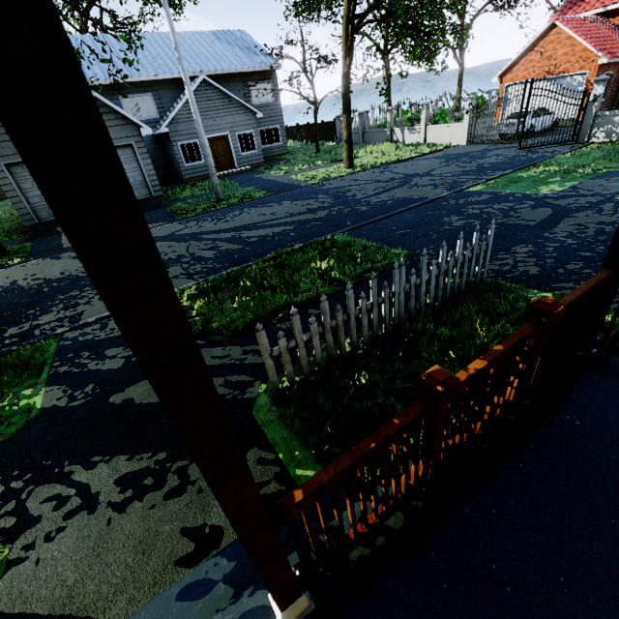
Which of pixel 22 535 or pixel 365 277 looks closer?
pixel 22 535

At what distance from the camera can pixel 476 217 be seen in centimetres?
807

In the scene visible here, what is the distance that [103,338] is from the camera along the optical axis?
5621 mm

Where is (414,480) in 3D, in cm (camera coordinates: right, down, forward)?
(67, 109, 198)

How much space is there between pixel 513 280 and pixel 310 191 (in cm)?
1088

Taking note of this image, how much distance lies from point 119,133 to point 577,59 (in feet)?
89.1

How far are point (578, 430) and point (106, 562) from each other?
383 cm

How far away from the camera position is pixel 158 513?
2730 mm

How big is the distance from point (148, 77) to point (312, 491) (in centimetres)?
2610

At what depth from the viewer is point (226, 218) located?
12.1 meters

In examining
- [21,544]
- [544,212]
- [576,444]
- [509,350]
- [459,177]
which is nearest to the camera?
[509,350]

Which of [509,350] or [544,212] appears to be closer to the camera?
[509,350]

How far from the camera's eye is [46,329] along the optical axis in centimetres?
637

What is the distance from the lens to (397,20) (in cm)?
1065

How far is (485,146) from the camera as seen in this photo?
59.2ft

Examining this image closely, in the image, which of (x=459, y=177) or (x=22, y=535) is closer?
(x=22, y=535)

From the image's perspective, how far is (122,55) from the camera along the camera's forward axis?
20516 millimetres

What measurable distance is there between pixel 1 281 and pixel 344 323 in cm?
1083

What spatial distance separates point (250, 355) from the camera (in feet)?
14.7

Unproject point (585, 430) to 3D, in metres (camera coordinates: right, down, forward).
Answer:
(2.12, 0.93, 2.38)

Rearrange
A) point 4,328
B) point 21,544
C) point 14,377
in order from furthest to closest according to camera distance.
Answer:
point 4,328 > point 14,377 > point 21,544

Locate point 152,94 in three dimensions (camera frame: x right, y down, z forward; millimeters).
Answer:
(-10434, -14286, 20547)

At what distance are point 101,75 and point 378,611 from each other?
26.7 meters
